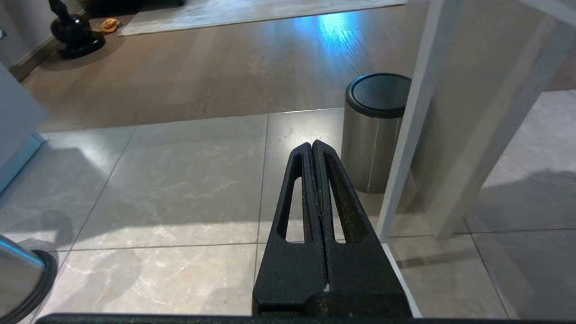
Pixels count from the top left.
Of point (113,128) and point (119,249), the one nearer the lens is point (119,249).
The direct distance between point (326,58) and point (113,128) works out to 1.07 m.
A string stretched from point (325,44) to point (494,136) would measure 1.24 m.
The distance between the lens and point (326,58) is 1.49 m.
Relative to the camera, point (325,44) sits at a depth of 1.60 m.
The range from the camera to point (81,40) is 1.80 m.
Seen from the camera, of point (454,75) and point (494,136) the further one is point (454,75).
